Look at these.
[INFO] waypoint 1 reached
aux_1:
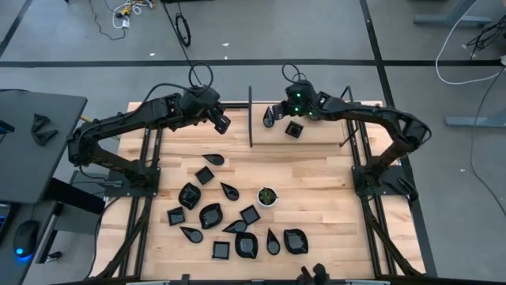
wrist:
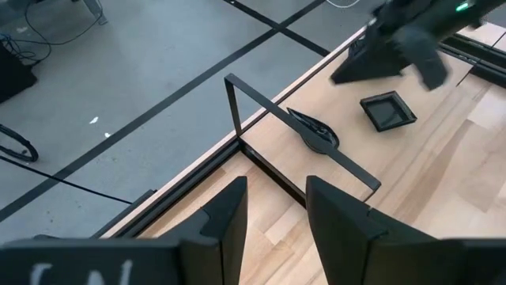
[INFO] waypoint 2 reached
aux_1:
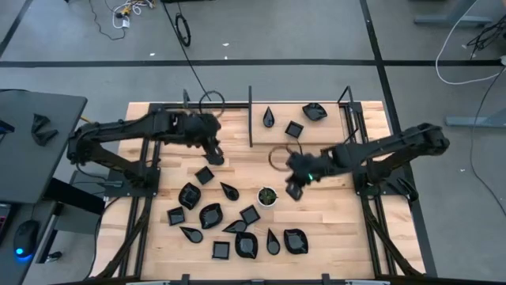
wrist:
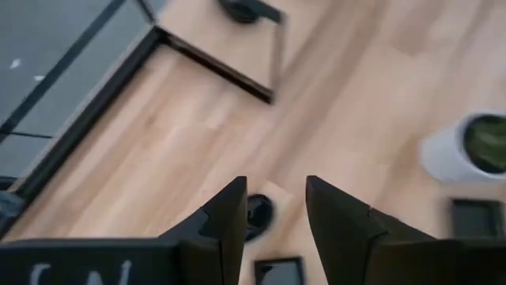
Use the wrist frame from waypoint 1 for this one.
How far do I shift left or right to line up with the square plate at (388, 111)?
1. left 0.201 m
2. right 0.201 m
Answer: 2.
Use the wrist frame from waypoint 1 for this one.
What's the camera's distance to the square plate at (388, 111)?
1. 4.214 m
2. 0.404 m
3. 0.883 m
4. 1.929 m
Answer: 2.
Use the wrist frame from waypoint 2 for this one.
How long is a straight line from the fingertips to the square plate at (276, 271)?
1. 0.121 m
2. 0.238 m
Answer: 2.
